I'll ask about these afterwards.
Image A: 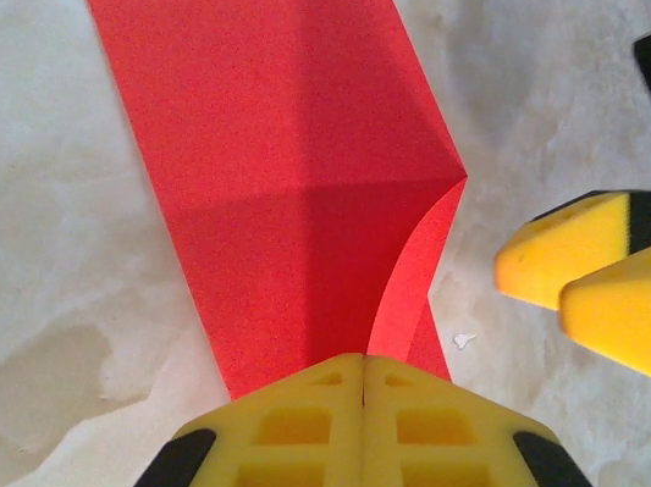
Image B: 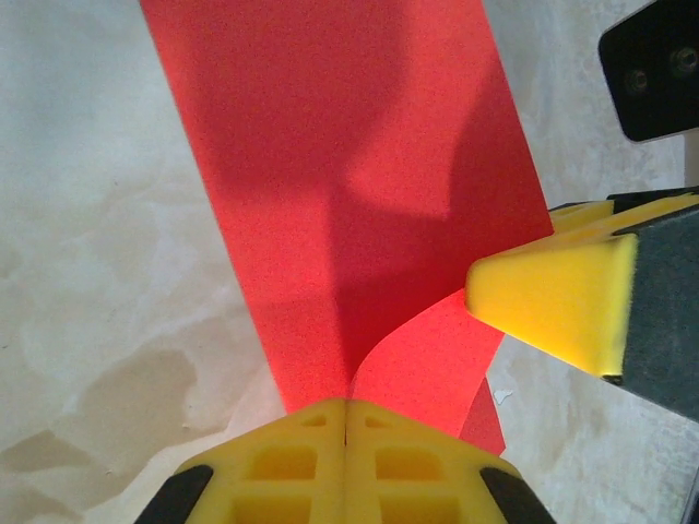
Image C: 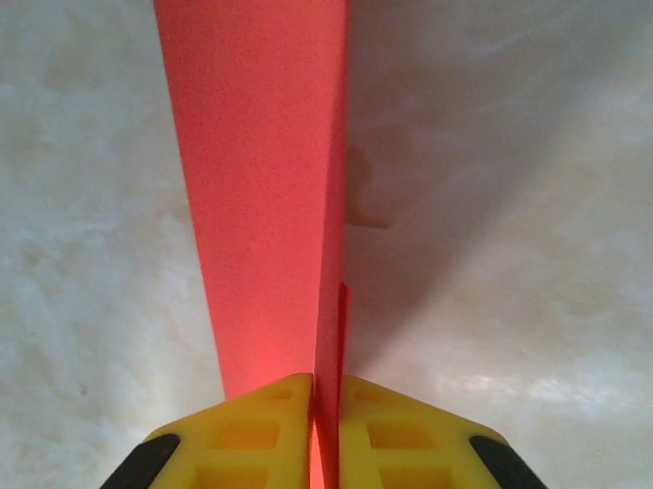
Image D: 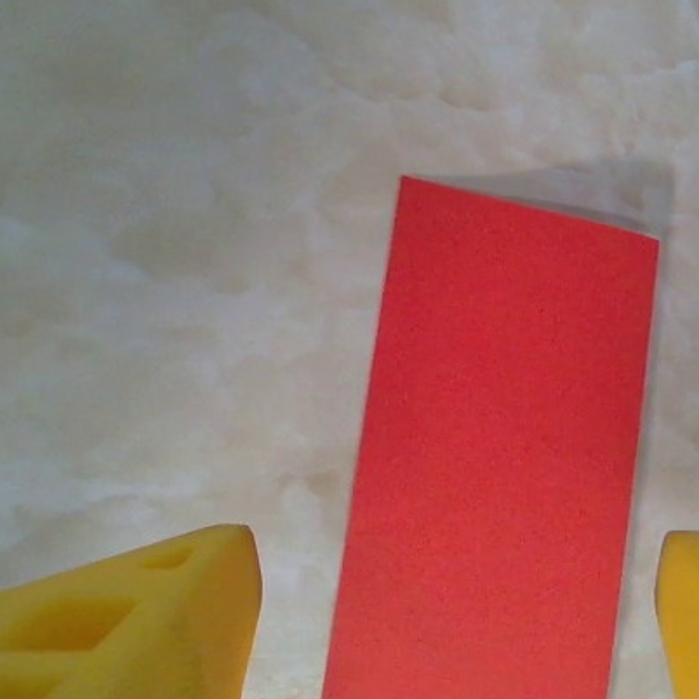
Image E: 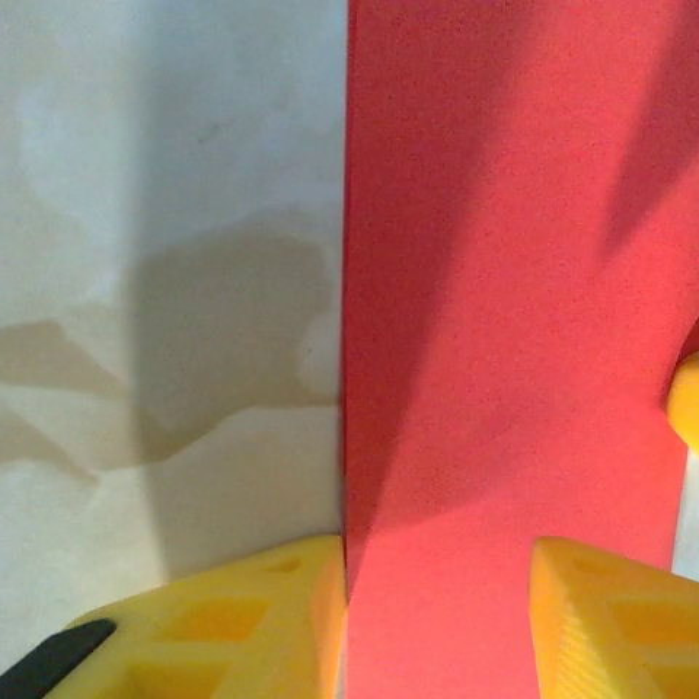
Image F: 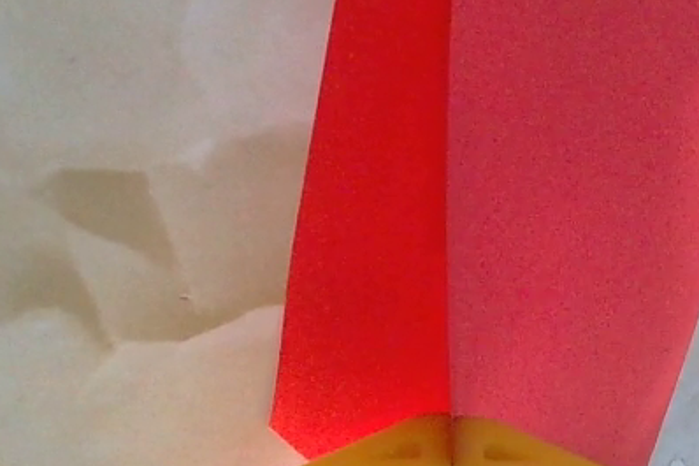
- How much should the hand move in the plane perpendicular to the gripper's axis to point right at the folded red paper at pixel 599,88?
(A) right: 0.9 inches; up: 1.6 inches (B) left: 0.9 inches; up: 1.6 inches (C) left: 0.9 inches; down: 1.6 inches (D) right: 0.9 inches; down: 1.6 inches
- A
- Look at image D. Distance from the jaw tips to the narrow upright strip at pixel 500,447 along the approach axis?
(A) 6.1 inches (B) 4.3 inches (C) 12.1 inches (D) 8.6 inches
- B
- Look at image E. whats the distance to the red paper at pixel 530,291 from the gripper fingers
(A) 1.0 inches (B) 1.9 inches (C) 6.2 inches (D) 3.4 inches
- B
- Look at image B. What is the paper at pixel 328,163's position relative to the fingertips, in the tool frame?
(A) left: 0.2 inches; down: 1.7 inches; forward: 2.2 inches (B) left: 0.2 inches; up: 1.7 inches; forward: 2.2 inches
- B
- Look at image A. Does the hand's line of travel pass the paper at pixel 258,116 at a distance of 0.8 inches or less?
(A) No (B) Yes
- A
